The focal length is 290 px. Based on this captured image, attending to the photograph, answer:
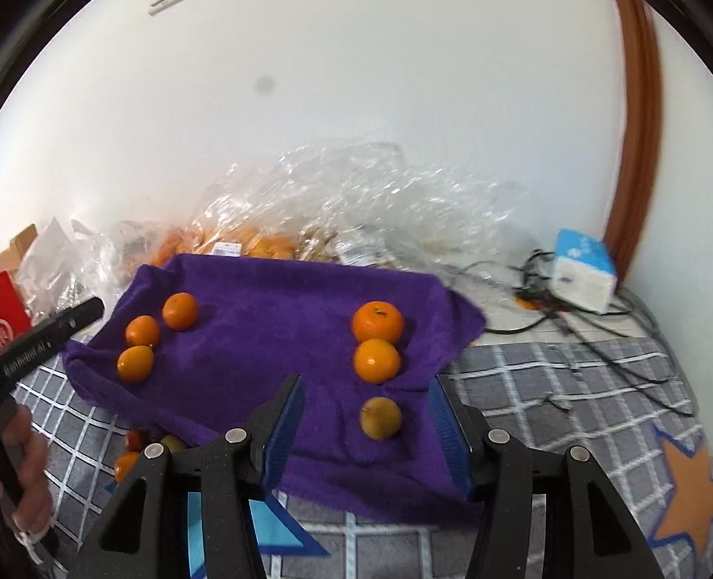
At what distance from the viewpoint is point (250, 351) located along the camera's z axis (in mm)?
240

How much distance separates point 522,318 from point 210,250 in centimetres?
39.9

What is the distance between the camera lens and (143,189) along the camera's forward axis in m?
0.413

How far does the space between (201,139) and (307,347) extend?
0.381m

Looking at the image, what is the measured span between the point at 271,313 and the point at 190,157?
328 mm

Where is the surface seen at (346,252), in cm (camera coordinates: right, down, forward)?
(-1.1, -4.1, 32.0)

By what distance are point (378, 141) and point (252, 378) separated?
338mm

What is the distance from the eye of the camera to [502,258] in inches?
13.71

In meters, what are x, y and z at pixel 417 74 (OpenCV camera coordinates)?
(0.080, -0.298, 0.309)

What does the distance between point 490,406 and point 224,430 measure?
7.82 inches

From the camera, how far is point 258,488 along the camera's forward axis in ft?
0.191

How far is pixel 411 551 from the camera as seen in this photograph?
0.358ft

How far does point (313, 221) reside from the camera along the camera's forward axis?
0.374 metres

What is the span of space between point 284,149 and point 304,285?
8.71 inches

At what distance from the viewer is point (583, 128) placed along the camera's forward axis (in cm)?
30.2

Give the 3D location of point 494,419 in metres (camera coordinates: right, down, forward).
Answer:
(0.101, 0.095, 0.179)

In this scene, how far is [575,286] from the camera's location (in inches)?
11.20

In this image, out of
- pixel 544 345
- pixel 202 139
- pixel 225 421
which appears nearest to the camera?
pixel 225 421

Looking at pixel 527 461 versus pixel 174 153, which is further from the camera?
pixel 174 153

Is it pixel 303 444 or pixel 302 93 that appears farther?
pixel 302 93

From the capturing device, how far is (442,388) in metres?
0.097

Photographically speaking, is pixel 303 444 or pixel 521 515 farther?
pixel 303 444

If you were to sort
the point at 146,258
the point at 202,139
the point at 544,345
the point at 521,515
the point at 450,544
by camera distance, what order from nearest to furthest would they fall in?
the point at 521,515, the point at 450,544, the point at 544,345, the point at 146,258, the point at 202,139
